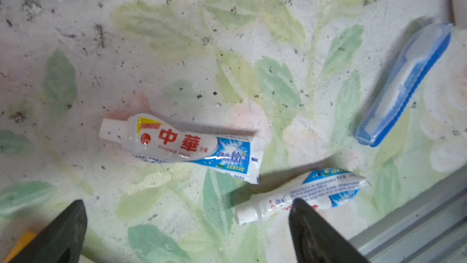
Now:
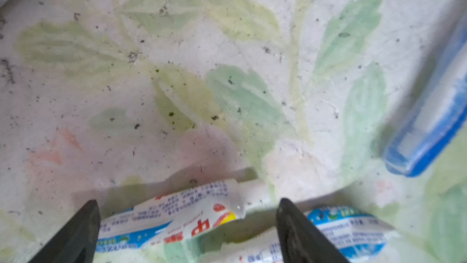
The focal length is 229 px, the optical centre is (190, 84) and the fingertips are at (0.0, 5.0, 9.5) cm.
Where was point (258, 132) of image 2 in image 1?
[283, 110]
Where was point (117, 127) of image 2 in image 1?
[184, 96]
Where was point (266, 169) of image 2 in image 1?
[285, 139]
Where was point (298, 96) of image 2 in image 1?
[311, 87]
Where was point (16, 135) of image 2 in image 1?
[95, 93]
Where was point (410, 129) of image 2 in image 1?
[373, 115]
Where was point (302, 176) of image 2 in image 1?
[306, 146]
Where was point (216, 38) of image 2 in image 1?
[265, 37]
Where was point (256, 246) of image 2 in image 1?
[281, 193]
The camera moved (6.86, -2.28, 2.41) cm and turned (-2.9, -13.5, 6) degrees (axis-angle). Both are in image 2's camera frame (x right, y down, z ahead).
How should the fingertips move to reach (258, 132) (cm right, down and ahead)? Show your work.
Same point in image 1: (283, 110)
Lens distortion: small
With the camera's turn undone = (283, 110) rotated by (2.9, 13.5, -6) degrees = (355, 87)
Shift in x = 355 - 258 = 97 px
Pixels from centre = 355 - 190 = 165 px
Depth = (focal length * move right - pixels from centre * move ahead) / shift = (229 * 6.86 - 165 * 2.41) / 97 = (1570.94 - 397.65) / 97 = 1173.29 / 97 = 12.1 cm
Right of the camera = (x - centre x) * depth / focal length = (258 - 190) * 12.1 / 229 = 3.6 cm
Down from the camera = (y - centre y) * depth / focal length = (132 - 84) * 12.1 / 229 = 2.5 cm
From the fingertips = (right, down, depth) - fingertips = (3.6, 2.5, 12.1) - (0.0, 5.0, 9.5) = (3.6, -2.5, 2.6) cm
Is that point where the fingertips would close? no
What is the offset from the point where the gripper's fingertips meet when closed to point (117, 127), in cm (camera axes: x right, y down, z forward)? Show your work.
Same point in image 1: (184, 96)
Lens distortion: small
With the camera's turn undone = (184, 96) rotated by (2.9, 13.5, -6) degrees = (239, 82)
Shift in x = 239 - 117 = 122 px
Pixels from centre = 239 - 190 = 49 px
Depth = (focal length * move right - pixels from centre * move ahead) / shift = (229 * 6.86 - 49 * 2.41) / 122 = (1570.94 - 118.09) / 122 = 1452.85 / 122 = 11.9 cm
Right of the camera = (x - centre x) * depth / focal length = (117 - 190) * 11.9 / 229 = -3.8 cm
Down from the camera = (y - centre y) * depth / focal length = (127 - 84) * 11.9 / 229 = 2.2 cm
From the fingertips = (right, down, depth) - fingertips = (-3.8, 2.2, 11.9) - (0.0, 5.0, 9.5) = (-3.8, -2.8, 2.4) cm
Is that point where the fingertips would close? no
